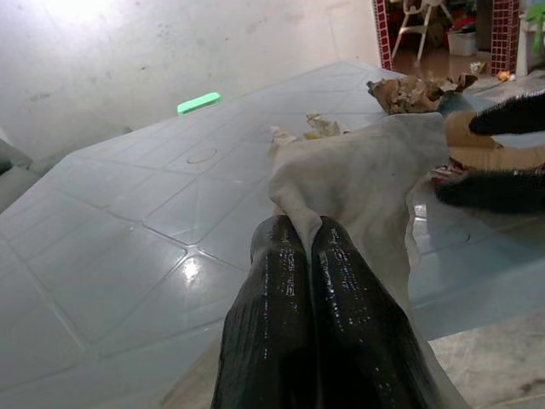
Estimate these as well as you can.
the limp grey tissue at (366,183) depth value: 12.0 cm
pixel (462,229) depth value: 22.6 cm
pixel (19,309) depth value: 30.7 cm
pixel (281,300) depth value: 6.2 cm
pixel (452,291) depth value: 19.2 cm
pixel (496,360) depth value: 84.1 cm
